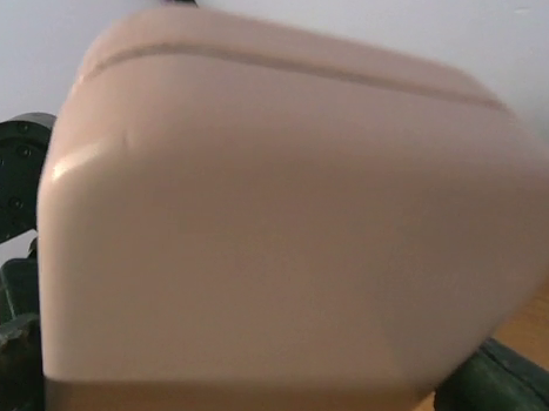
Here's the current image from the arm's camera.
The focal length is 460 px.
Operator: The pale pink case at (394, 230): nearer than 20 mm to the end effector's fingertips?
Robot: nope
